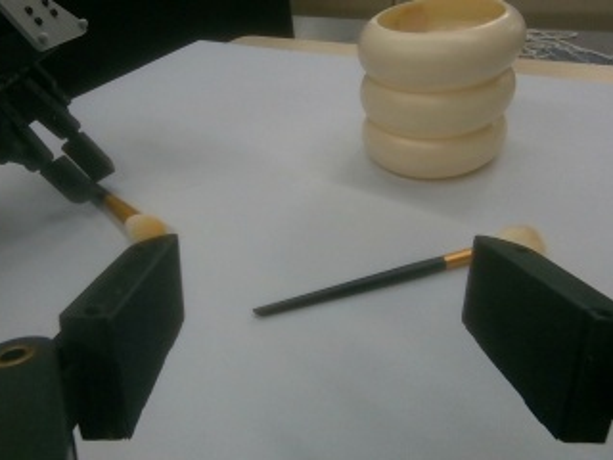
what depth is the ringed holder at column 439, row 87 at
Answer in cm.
25.5
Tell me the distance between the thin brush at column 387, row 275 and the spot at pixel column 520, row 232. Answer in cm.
8.0
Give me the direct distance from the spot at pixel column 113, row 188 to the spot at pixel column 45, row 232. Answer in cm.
6.6
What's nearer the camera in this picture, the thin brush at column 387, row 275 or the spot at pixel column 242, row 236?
thin brush at column 387, row 275
